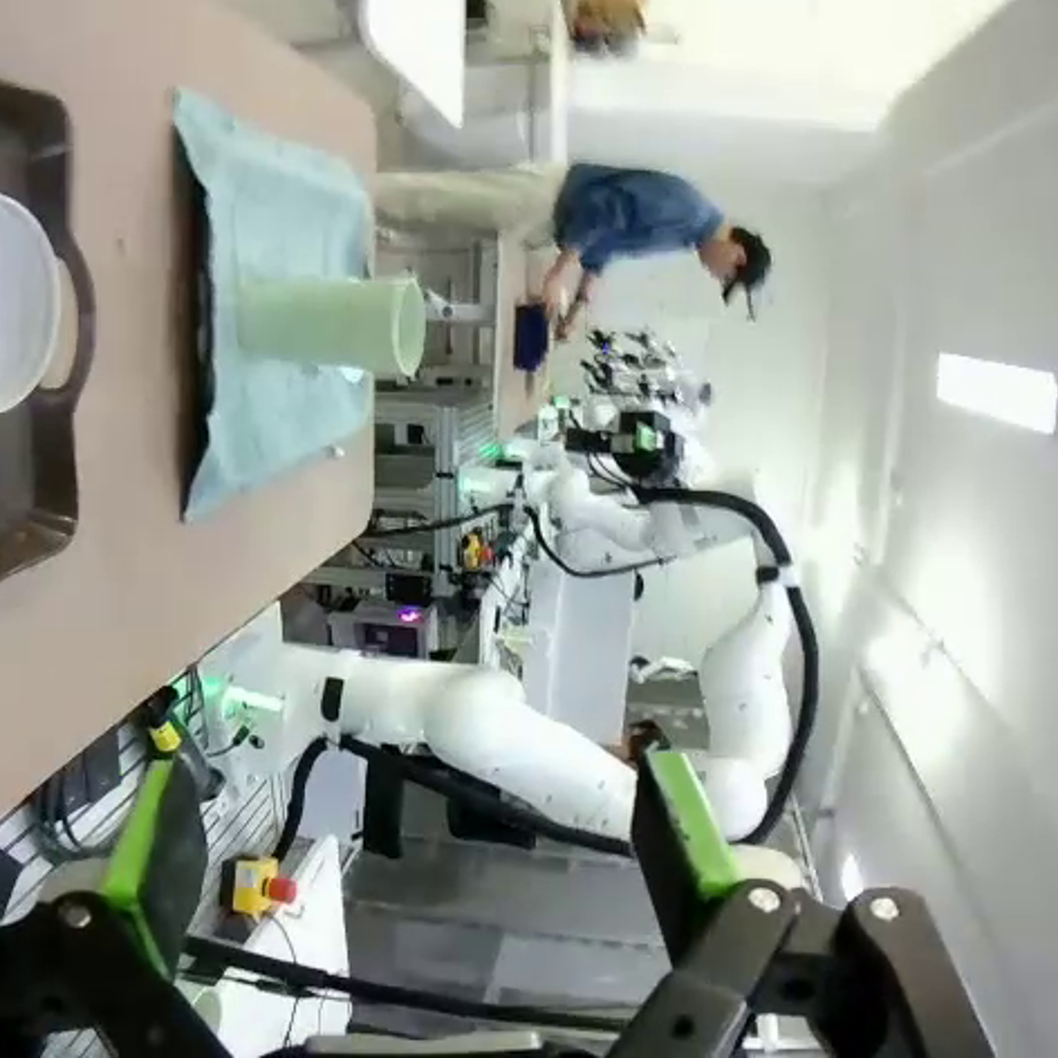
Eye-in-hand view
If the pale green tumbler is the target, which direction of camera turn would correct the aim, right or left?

left

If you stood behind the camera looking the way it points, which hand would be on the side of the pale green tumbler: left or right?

left

